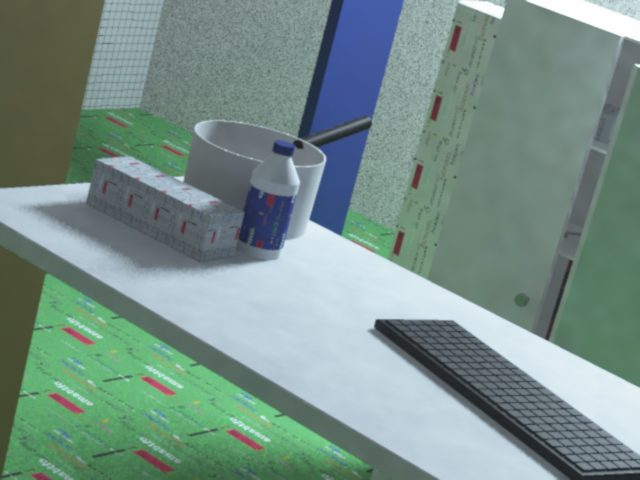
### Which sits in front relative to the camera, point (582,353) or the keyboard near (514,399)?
I'd say the keyboard near (514,399).

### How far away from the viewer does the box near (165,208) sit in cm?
251 cm or so.

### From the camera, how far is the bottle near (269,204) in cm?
Somewhere near 254 cm.

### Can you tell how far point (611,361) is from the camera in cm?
That's 335 cm.

